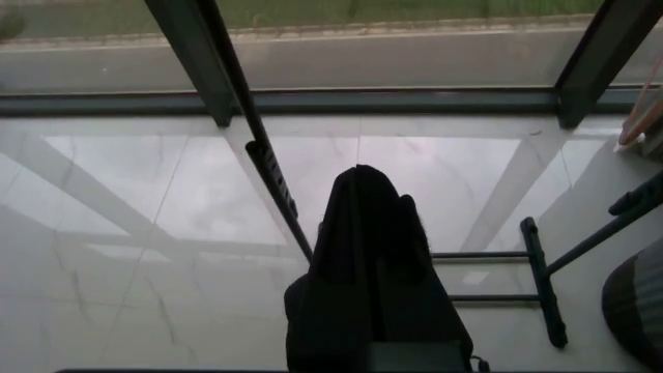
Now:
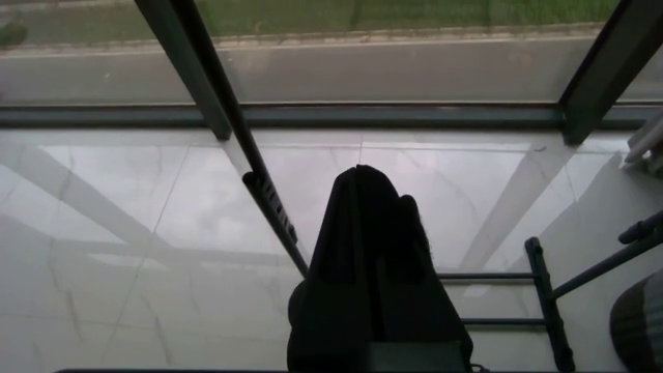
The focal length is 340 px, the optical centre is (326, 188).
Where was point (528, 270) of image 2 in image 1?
[523, 249]
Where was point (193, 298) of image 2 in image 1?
[196, 282]
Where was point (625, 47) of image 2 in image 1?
[618, 29]
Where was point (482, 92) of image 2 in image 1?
[478, 78]
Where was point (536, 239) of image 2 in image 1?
[531, 219]
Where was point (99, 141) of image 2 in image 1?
[100, 131]
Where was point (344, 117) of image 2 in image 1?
[342, 104]
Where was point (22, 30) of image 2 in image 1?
[19, 22]
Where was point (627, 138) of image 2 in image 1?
[621, 121]
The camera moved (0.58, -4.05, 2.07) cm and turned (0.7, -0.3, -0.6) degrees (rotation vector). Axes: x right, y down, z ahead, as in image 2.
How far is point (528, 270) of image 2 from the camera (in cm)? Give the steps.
In image 1: (523, 249)
Lens distortion: small
Without the rotation = (523, 249) rotated by (-0.7, 0.3, 0.6) degrees = (525, 256)
Shift in y = 256 - 270 = -14 px
Pixels from centre = 256 - 188 = 68 px
Depth = (focal length * move down - pixels from centre * move ahead) / shift = (340 * (-4.05) - 68 * 2.07) / (-14) = (-1377 - 140.76) / (-14) = -1517.76 / (-14) = 108.4 cm
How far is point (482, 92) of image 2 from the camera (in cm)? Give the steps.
In image 1: (478, 78)
Lens distortion: small
Without the rotation = (478, 78) rotated by (-0.7, 0.3, 0.6) degrees = (481, 84)
Shift in y = 84 - 92 = -8 px, too small to triangulate
Depth by eye: about 132.5 cm
